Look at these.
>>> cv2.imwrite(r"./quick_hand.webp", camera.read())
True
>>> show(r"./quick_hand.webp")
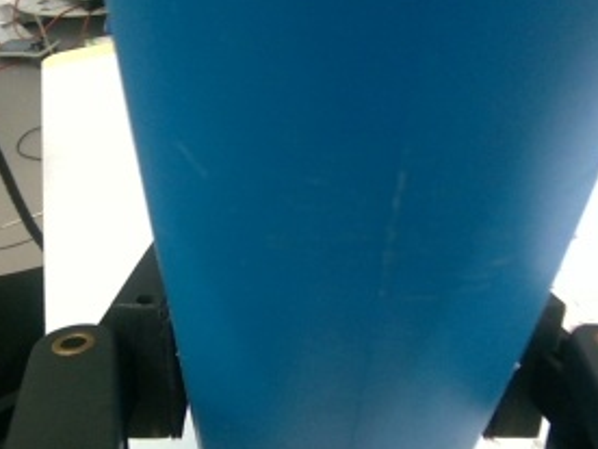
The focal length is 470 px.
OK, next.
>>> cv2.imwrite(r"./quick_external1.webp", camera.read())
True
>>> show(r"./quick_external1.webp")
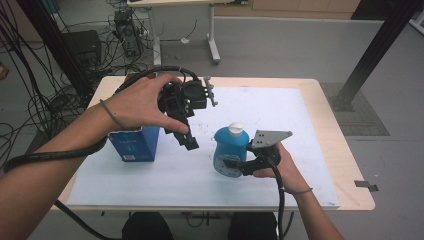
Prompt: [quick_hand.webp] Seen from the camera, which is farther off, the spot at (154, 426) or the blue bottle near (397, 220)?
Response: spot at (154, 426)

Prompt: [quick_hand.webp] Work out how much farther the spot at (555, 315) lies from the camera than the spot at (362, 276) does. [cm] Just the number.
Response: 3.1

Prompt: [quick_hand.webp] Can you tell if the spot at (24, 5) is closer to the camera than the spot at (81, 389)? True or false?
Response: False

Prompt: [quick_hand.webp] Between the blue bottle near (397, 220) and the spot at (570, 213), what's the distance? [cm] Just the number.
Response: 2.1

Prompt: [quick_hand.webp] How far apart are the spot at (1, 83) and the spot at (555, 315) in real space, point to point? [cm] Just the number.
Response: 293.4

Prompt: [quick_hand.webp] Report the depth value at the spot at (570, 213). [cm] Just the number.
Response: 5.2

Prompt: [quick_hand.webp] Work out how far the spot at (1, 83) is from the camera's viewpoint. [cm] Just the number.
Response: 240.2

